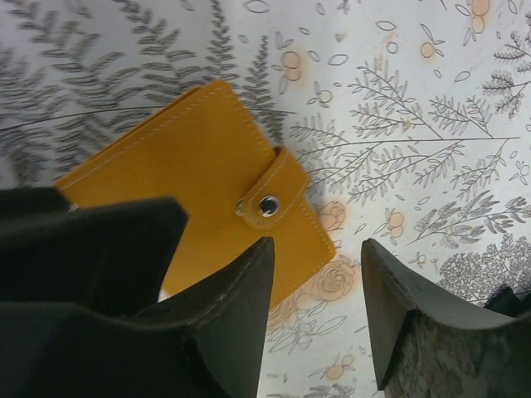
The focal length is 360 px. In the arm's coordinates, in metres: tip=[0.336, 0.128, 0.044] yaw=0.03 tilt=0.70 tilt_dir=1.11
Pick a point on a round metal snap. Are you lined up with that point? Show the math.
Round metal snap: pixel (270, 202)
Where the gripper would land if lowered straight down: (298, 228)
Gap right in the image ≈ -0.014 m
Gap up in the image ≈ 0.014 m
Image right, in the arm's axes = (cos(yaw), sin(yaw)) = (cos(0.03), sin(0.03)) = (1.000, 0.030)
Image up, in the arm's axes = (-sin(yaw), cos(yaw)) = (-0.030, 1.000)
Move = gap right · image right + gap up · image up = -0.014 · (1.000, 0.030) + 0.014 · (-0.030, 1.000) = (-0.014, 0.014) m
Target = tip + move = (0.336, 0.128) + (-0.014, 0.014) = (0.322, 0.142) m
Distance to move = √((-0.014)² + 0.014²) = 0.01980 m
Lined up (within 0.02 m)? 0.01980 < 0.02, so yes
